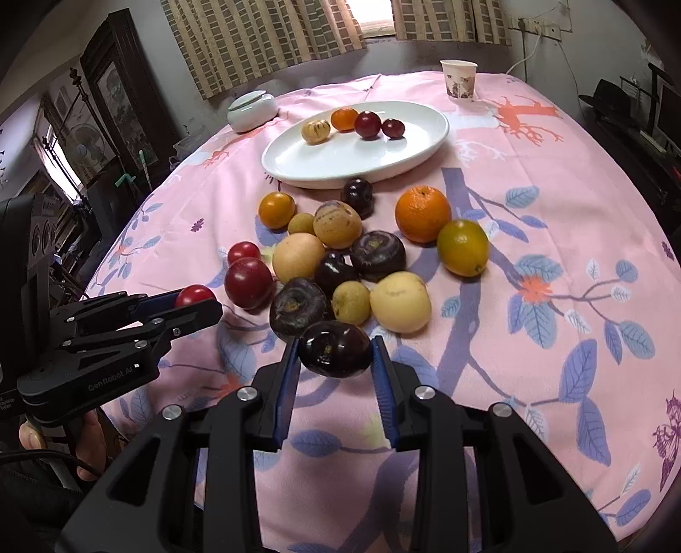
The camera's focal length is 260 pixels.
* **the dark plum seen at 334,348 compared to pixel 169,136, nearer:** The dark plum seen at 334,348.
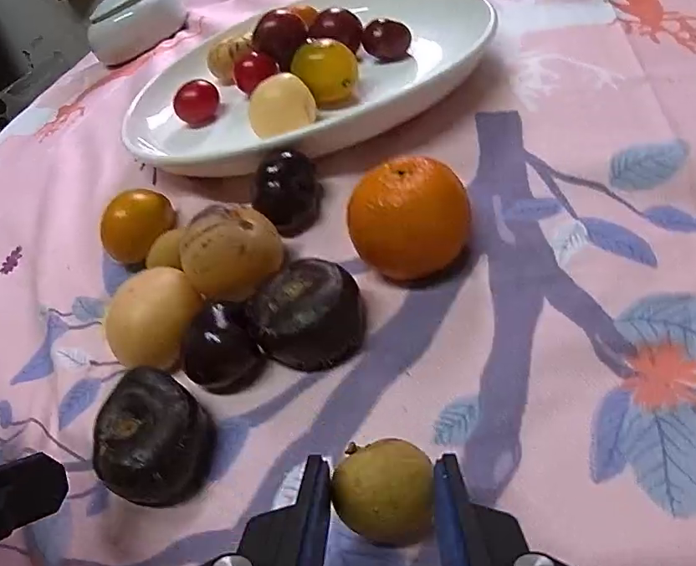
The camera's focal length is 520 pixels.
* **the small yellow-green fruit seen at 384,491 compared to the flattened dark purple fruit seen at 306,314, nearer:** The small yellow-green fruit.
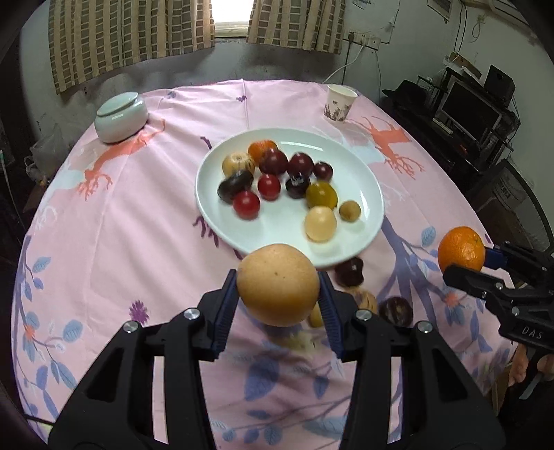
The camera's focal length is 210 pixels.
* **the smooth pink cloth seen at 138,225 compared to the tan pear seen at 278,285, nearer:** The tan pear.
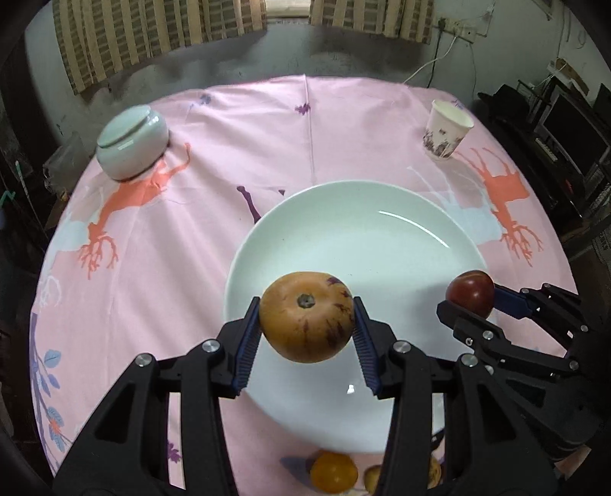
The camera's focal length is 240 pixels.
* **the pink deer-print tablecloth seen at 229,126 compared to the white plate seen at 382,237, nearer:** The white plate.
